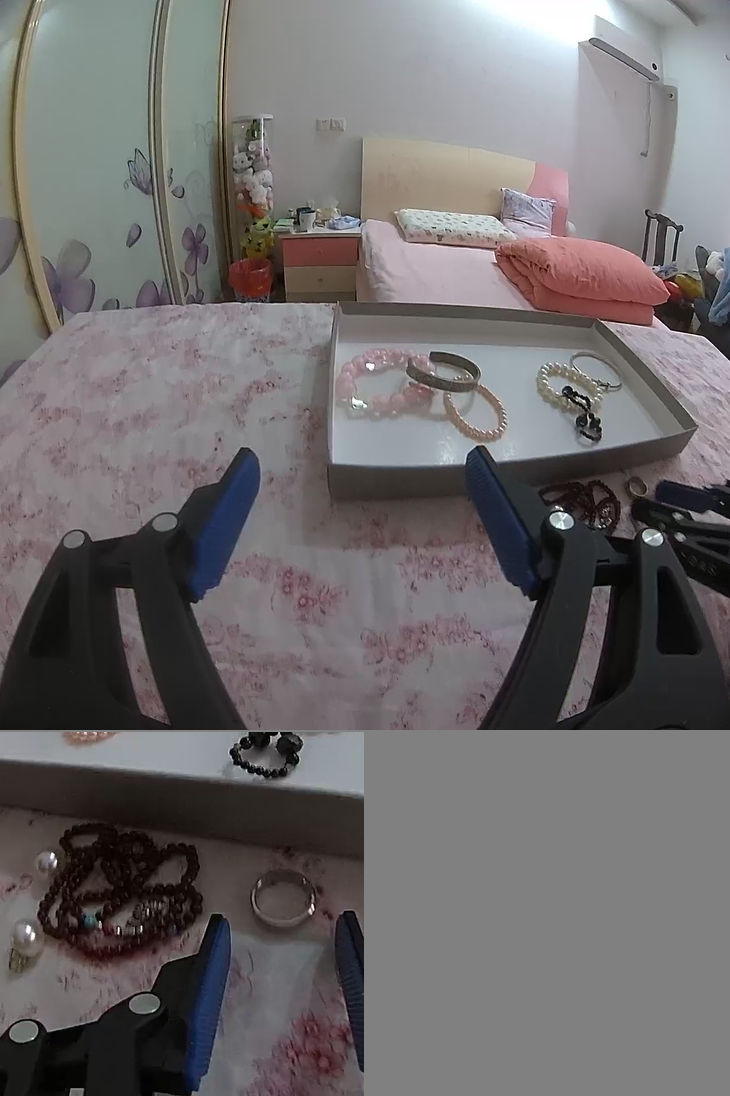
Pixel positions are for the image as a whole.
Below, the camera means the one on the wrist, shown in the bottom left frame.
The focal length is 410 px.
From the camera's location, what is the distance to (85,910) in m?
0.148

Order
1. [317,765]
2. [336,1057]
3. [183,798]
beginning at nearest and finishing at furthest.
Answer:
[336,1057], [183,798], [317,765]

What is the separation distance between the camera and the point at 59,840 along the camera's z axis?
16.6cm

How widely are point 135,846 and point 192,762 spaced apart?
0.049 m

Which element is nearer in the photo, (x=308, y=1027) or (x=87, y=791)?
(x=308, y=1027)

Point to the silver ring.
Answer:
[284, 899]

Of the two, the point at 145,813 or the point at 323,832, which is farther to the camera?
the point at 145,813

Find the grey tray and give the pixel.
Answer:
(217, 805)

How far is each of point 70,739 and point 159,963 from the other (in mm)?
137

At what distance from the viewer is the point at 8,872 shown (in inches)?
6.59

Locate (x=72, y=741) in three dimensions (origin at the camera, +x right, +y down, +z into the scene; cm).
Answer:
(-6.2, -8.7, 20.0)

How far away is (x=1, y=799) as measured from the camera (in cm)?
18.2

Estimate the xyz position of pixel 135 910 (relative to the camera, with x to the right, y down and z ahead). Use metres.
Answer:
(-0.016, -0.001, 0.143)

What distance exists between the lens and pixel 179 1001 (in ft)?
0.296

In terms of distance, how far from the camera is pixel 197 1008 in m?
0.087

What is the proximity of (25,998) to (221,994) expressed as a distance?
0.075 meters

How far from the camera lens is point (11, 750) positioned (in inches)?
8.27

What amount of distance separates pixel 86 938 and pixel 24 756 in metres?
0.122

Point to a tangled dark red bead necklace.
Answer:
[125, 899]

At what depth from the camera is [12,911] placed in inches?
6.19
